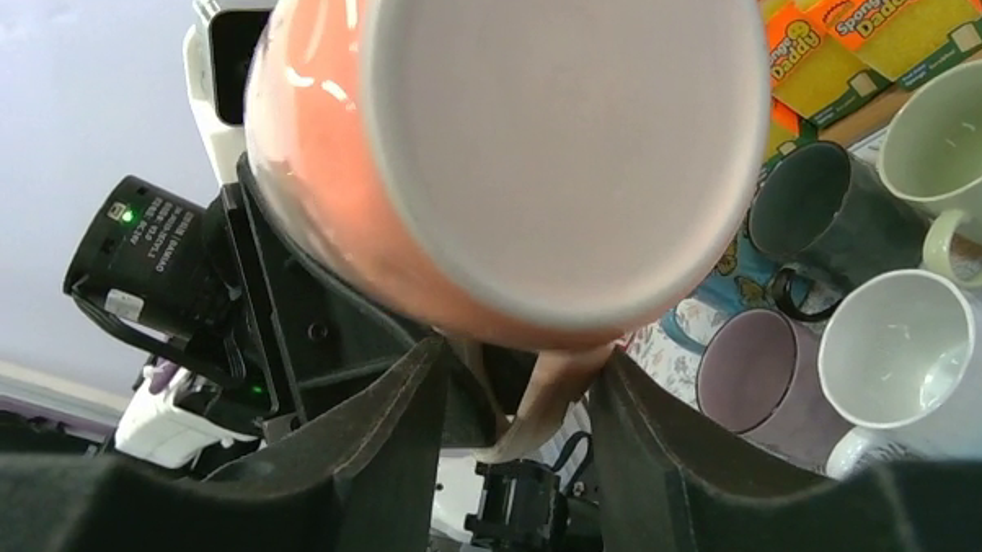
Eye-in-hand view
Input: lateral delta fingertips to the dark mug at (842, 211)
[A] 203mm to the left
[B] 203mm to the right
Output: [B]
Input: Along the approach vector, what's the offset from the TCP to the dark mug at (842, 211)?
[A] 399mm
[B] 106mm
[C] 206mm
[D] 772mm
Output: [C]
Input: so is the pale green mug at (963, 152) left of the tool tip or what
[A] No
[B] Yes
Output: [A]
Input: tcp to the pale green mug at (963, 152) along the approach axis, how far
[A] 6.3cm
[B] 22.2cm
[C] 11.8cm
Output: [B]
